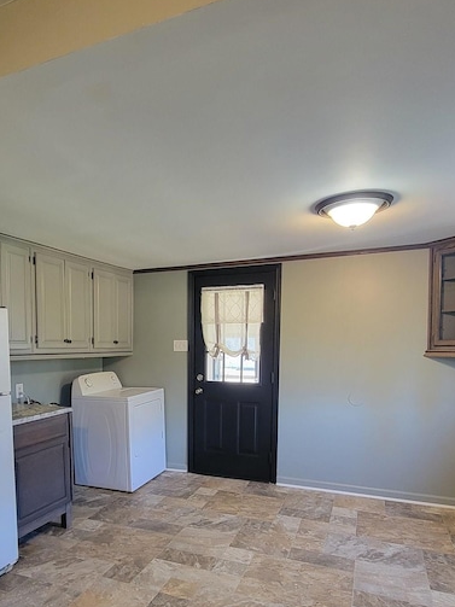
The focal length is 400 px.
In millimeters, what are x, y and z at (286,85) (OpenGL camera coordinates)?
(165, 653, -1469)

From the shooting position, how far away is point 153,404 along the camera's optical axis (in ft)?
13.3

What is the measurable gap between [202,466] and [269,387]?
45.4 inches

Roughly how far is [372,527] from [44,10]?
11.6ft

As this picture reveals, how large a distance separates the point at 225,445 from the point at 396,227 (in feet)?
8.31

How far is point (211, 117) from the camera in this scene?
1.61 meters

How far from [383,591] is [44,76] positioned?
2.90 metres

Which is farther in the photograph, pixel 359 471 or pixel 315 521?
pixel 359 471

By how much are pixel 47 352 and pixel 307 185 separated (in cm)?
229

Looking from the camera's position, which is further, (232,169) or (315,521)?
(315,521)

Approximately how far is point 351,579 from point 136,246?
9.46 feet

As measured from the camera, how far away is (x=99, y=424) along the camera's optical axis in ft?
11.9

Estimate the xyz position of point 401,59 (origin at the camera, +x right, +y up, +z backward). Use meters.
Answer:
(0.47, 0.66, -1.39)

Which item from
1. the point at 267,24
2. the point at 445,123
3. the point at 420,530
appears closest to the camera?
the point at 267,24

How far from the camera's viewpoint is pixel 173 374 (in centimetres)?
439

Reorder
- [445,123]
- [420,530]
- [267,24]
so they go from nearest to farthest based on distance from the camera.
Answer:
[267,24]
[445,123]
[420,530]

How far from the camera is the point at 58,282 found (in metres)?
3.41

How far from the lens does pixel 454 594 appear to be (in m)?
2.23

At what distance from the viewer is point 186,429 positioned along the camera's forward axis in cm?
428

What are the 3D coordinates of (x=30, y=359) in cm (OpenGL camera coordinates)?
(-161, -46, -309)

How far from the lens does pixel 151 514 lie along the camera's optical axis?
3.08 meters

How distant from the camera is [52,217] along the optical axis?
2.61 meters

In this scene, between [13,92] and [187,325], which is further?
[187,325]
